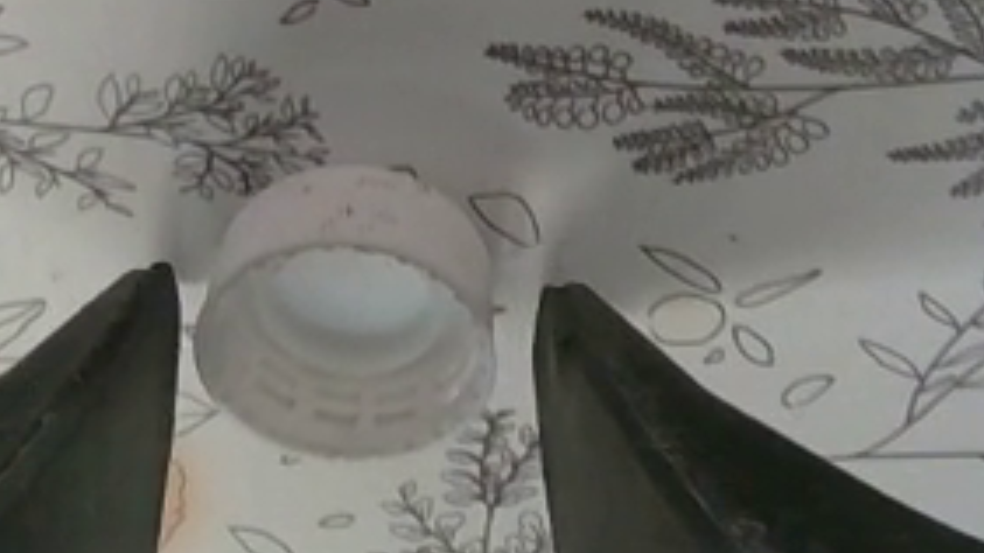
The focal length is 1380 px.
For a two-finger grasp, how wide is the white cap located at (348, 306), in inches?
About 1.2 inches.
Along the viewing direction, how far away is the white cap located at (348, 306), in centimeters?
About 15.0 centimeters.
